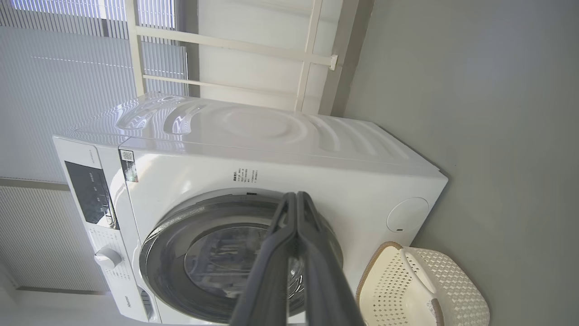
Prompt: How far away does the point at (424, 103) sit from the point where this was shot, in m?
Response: 0.627

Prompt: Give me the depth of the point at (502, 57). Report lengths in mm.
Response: 419

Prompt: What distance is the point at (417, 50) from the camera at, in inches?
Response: 26.4

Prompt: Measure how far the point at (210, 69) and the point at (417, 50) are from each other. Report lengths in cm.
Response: 89.6

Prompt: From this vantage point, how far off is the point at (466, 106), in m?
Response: 0.497

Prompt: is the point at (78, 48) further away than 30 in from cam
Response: yes

